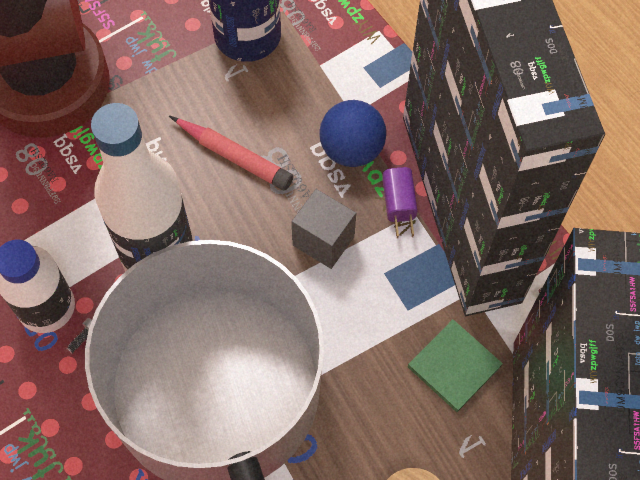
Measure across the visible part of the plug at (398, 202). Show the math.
True size: about 2.4 cm
Edge pixels: (386, 204), (415, 200)
Size in the image = sqrt((415 - 386)^2 + (204 - 200)^2) = 29 px
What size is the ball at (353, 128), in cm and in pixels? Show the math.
True size: about 5.5 cm
Edge pixels: (353, 100), (353, 166)
Size in the image = 166 - 100 = 66 px
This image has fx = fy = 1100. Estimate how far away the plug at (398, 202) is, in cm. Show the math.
Depth = focal length * true size / size in the image = 1100 * 2.4 / 29 = 91.0 cm
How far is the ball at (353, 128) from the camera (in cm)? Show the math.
Depth = focal length * true size / size in the image = 1100 * 5.5 / 66 = 91.7 cm
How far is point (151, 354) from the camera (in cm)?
87.6
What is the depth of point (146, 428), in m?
0.851
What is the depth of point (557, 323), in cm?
70.6
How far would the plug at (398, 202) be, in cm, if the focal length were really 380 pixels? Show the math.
Depth = focal length * true size / size in the image = 380 * 2.4 / 29 = 31.4 cm
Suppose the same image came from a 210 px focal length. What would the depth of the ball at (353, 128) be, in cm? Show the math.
Depth = focal length * true size / size in the image = 210 * 5.5 / 66 = 17.5 cm
